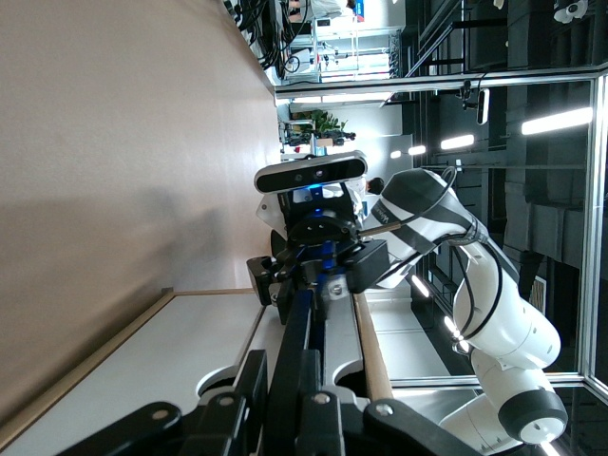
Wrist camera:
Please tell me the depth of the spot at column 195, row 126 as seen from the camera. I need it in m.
0.512
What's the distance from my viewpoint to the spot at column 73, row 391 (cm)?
22.3
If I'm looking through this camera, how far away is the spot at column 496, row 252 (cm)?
52.7
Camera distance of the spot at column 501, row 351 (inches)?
21.4
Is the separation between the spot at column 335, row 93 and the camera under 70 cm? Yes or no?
No
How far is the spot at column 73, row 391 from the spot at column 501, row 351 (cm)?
54.2
